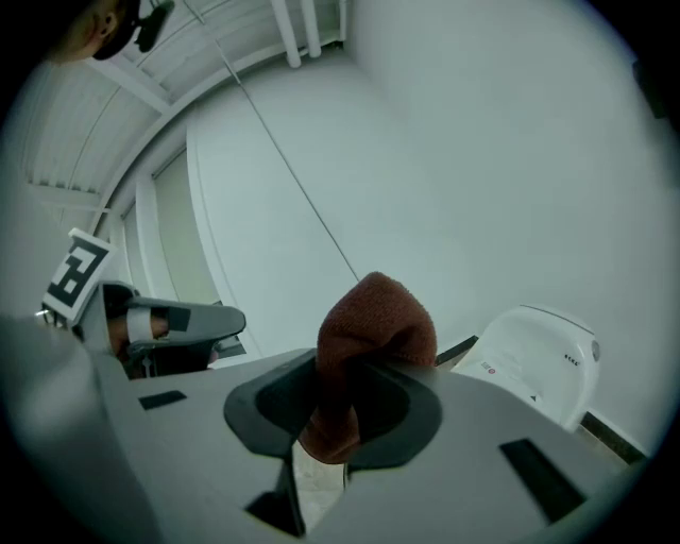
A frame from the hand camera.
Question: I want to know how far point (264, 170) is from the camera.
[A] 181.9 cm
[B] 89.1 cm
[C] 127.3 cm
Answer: [B]

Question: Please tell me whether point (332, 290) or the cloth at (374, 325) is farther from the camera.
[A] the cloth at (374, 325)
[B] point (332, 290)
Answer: [B]

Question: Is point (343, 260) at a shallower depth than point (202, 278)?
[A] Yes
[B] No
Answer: [A]

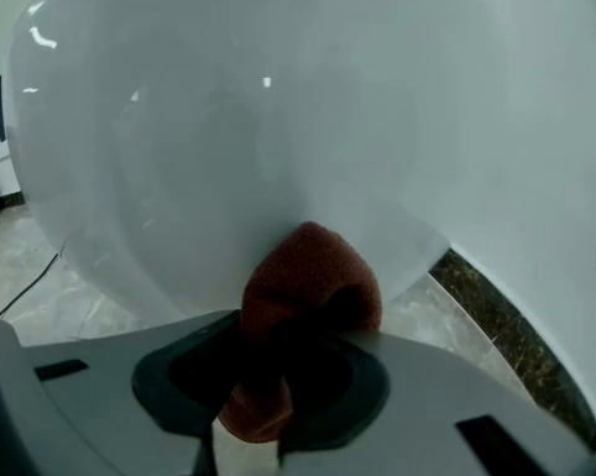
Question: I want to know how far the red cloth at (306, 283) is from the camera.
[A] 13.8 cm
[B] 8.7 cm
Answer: [B]

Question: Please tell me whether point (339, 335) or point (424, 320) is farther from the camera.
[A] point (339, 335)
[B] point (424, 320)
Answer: [B]

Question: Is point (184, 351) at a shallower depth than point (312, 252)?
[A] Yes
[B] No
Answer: [A]

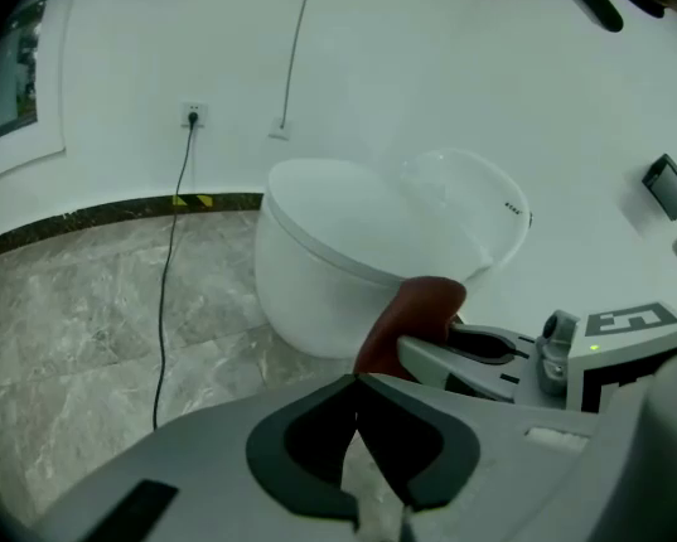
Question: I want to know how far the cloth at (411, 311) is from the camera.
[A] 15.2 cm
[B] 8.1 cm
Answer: [A]

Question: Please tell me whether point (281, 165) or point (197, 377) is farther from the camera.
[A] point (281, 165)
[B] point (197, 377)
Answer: [B]

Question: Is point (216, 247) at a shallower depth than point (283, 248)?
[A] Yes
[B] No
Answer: [B]

